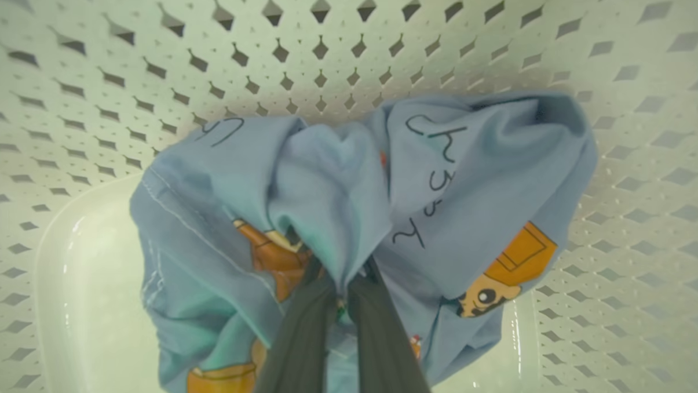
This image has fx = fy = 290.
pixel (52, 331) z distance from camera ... 109 millimeters.
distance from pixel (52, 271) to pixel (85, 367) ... 41 millimeters.
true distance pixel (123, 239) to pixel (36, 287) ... 38 millimeters.
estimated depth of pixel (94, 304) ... 112 millimeters.
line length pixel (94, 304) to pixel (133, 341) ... 22 millimeters.
